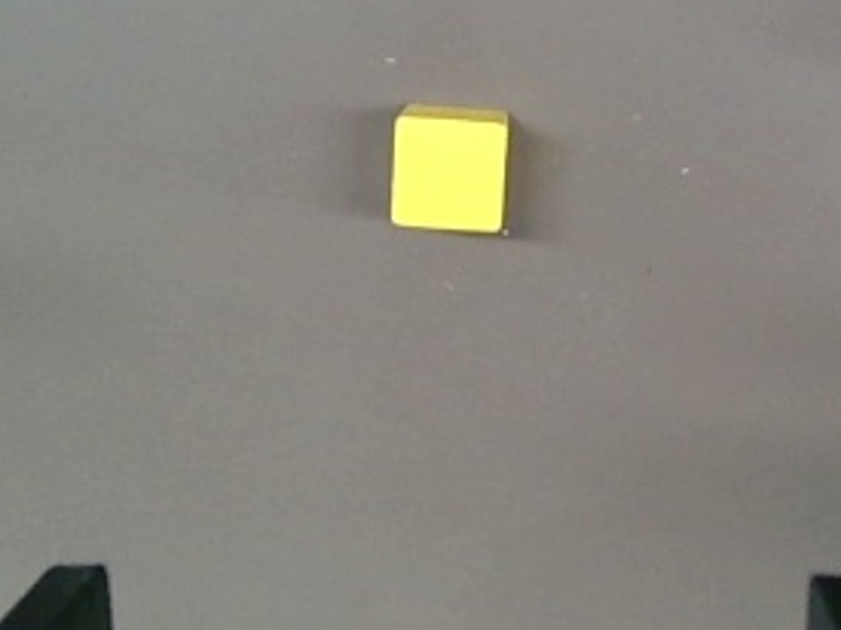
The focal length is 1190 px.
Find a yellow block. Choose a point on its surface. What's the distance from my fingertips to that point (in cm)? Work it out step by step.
Where the fingertips would meet: at (471, 603), depth ≈ 16.4 cm
Yellow block: at (451, 151), depth ≈ 52.4 cm
Ahead = object depth − fingertip depth = 52.4 − 16.4 = 36.0 cm
Right of the fingertips ≈ -3.2 cm
Down from the fingertips ≈ -6.9 cm
Total distance = √(ahead² + right² + down²) = √(36.0² + (-3.2)² + (-6.9)²) = 36.8 cm
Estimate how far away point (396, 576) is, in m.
0.61
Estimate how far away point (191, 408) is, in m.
0.60
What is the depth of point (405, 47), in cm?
56.9
